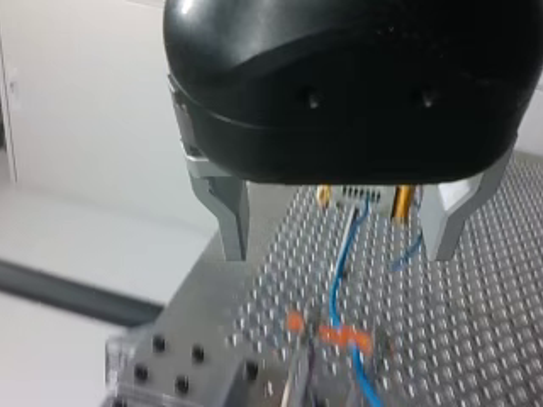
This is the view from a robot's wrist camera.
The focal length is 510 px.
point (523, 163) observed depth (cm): 84.9
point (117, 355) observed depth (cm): 40.4
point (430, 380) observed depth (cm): 39.7
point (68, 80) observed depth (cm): 158.2
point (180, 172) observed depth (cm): 162.6
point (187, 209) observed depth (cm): 168.5
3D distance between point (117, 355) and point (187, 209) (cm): 129.4
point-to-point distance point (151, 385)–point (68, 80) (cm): 141.8
